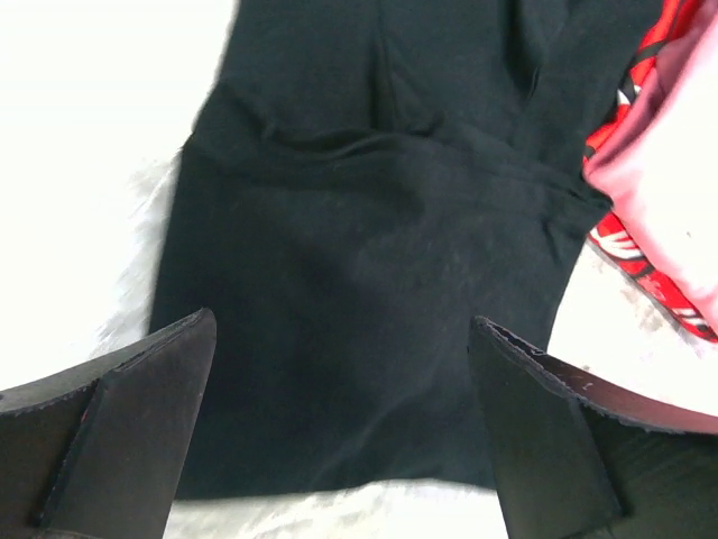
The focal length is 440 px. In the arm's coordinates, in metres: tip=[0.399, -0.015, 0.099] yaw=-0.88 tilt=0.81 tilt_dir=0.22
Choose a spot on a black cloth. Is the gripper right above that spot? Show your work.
Black cloth: pixel (383, 190)
Going straight down, the gripper lands at: (286, 287)
Offset right in the picture ≈ 0.048 m
Offset up in the picture ≈ 0.046 m
Picture right, in the arm's axes = (cos(yaw), sin(yaw)) = (cos(-0.88), sin(-0.88)) = (0.637, -0.771)
Picture up, in the arm's axes = (-sin(yaw), cos(yaw)) = (0.771, 0.637)
Move = offset right · picture right + offset up · picture up = 0.048 · (0.637, -0.771) + 0.046 · (0.771, 0.637) = (0.066, -0.008) m
New position = tip + move = (0.399, -0.015) + (0.066, -0.008) = (0.465, -0.023) m
Distance to move = √(0.066² + (-0.008)²) = 0.066 m
Lined up (within 0.02 m)? 0.066 ≥ 0.02, so no
